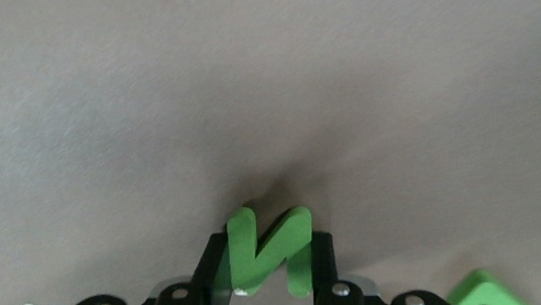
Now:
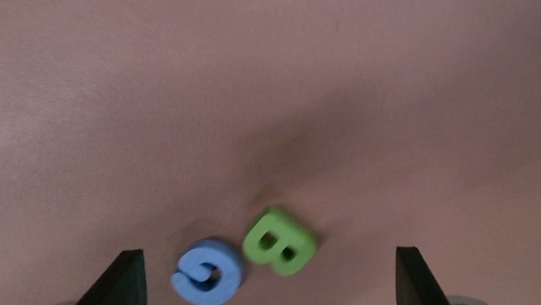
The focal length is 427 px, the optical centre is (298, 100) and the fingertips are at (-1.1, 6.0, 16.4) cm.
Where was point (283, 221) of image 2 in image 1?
[502, 293]
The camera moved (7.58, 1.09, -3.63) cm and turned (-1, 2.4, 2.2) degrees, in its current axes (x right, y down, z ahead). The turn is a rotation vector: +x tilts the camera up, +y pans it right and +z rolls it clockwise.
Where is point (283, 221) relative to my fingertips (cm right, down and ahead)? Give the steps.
Match in image 1: (502, 293)
Lens distortion: small
Corrected for the turn = (502, 293) rotated by (1, -2.4, -2.2) degrees = (486, 273)
Shift in x = 486 − 283 = 203 px
Pixels from centre = 486 − 298 = 188 px
Depth = (focal length × move right − pixels from centre × move ahead) / shift = (427 × 7.58 − 188 × (-3.63)) / 203 = (3236.66 − (-682.44)) / 203 = 3919.1 / 203 = 19.3 cm
Right of the camera = (x − centre x) × depth / focal length = (283 − 298) × 19.3 / 427 = -0.7 cm
Down from the camera = (y − centre y) × depth / focal length = (221 − 100) × 19.3 / 427 = 5.5 cm
Offset = (right, down, depth) − fingertips = (-0.7, 5.5, 19.3) − (-1.1, 6.0, 16.4) = (0.4, -0.5, 2.9) cm
Would closing now pinch that exact spot? no
